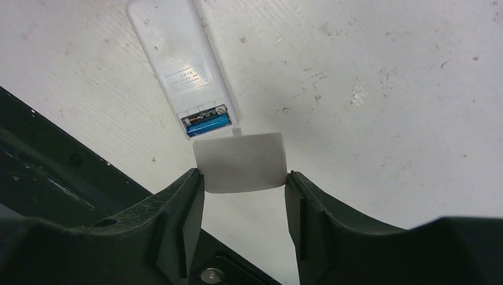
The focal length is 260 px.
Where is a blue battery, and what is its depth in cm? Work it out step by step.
Position in the image: (220, 121)
Edges: (186, 132), (229, 118)
Size in the image = sqrt((229 - 186)^2 + (132 - 118)^2) = 45 px
Actual size ≈ 4.4 cm
Distance = focal length * actual size / size in the image = 260 * 4.4 / 45 = 25.4 cm
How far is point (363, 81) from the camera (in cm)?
24.8
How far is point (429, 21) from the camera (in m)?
0.227
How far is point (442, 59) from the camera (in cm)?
24.0
